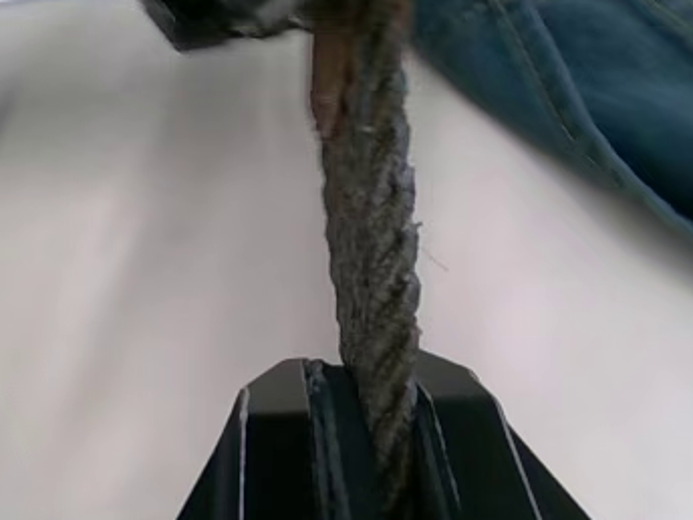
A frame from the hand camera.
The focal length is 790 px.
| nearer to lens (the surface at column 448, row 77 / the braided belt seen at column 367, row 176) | braided belt seen at column 367, row 176 |
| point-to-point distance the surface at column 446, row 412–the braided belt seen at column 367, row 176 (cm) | 2.3 |
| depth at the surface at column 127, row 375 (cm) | 22.4 |
